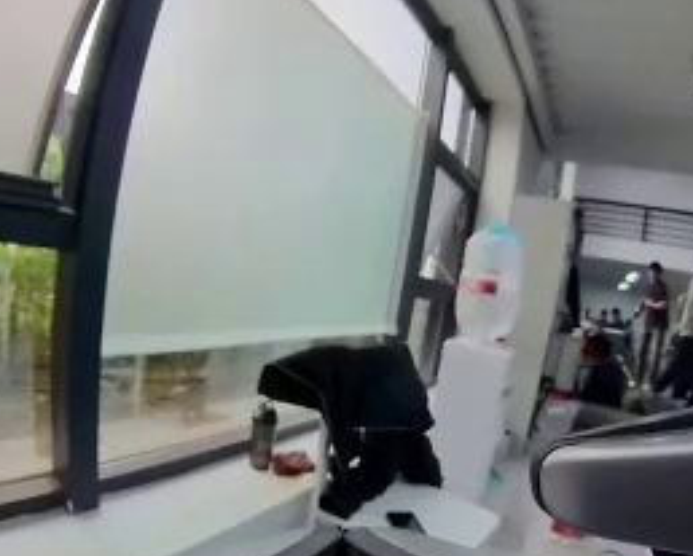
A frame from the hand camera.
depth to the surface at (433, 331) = 267.8 cm
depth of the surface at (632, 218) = 597.4 cm
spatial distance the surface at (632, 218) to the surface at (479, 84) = 495.1 cm
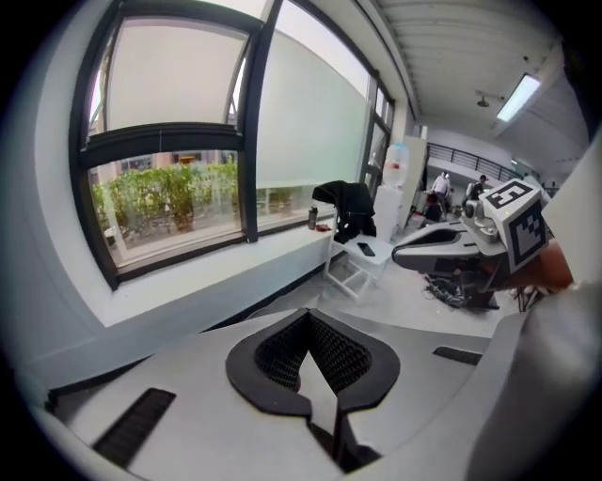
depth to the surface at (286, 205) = 118.7 cm
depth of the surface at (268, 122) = 75.1 cm
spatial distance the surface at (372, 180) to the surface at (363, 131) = 88.9 cm
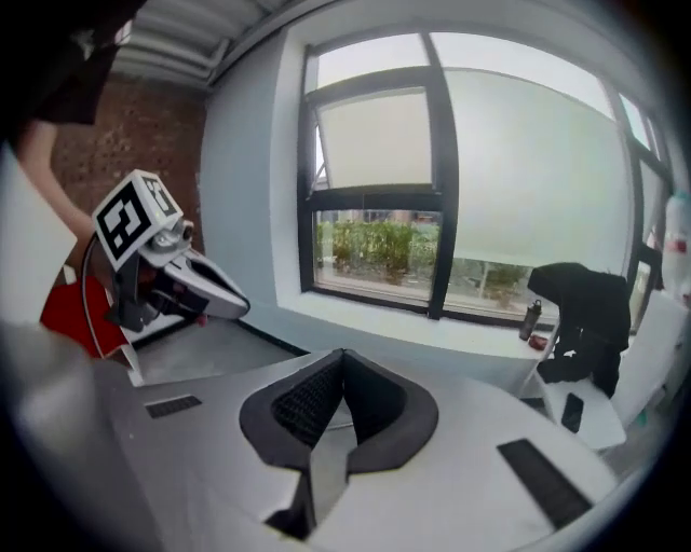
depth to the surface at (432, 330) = 74.6 cm
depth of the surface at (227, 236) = 104.9 cm
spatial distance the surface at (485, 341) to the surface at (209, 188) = 213.9 cm
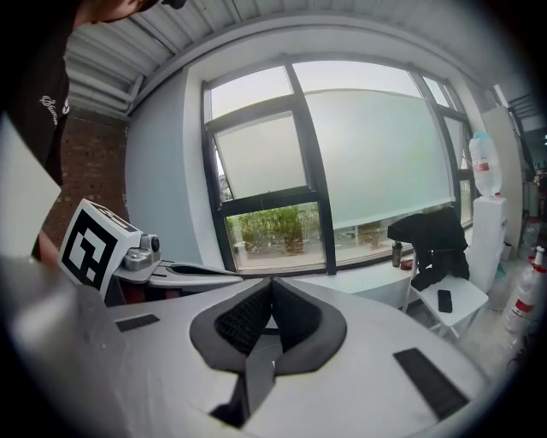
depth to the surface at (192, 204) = 82.1 cm
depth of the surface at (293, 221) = 105.1 cm
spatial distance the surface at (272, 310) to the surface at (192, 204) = 93.8 cm
